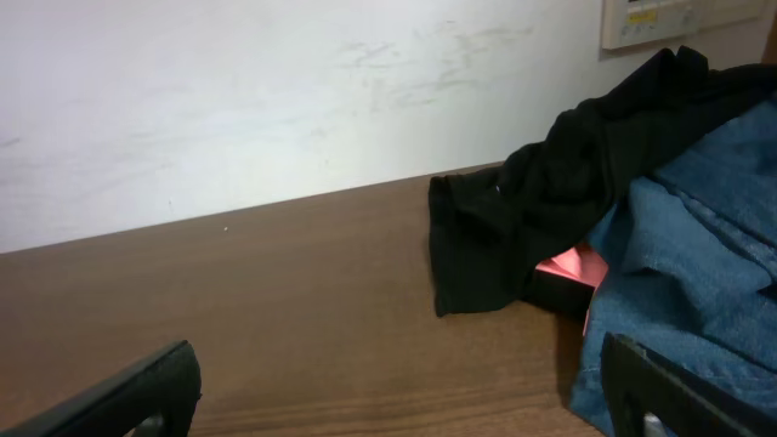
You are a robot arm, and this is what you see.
Input: side-to-side offset of the black garment at column 514, row 211 from fingertips
A. left: 113 mm
B. right: 113 mm
Output: B
Input: Would the black garment at column 514, row 211 remain out ahead of the end effector after it moves 460 mm forward?
A. Yes
B. No
Output: B
